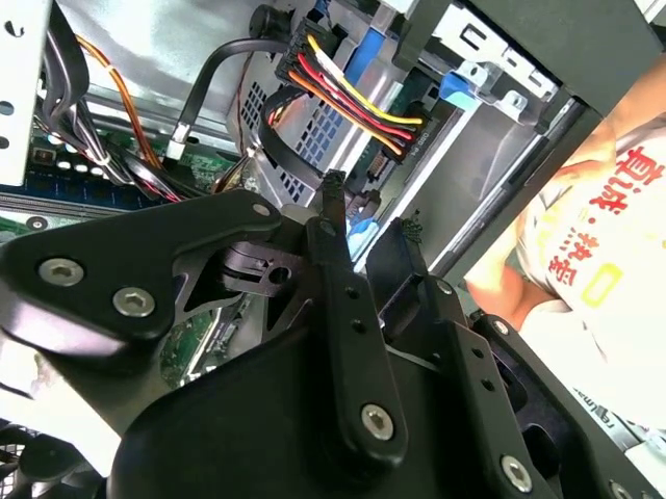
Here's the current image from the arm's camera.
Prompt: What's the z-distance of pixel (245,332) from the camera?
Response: 44.3 cm.

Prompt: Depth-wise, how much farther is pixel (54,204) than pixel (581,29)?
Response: 8.7 cm more distance.

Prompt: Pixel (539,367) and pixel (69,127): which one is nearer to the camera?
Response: Should be pixel (539,367).

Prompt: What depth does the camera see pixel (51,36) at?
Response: That's 12.3 cm.

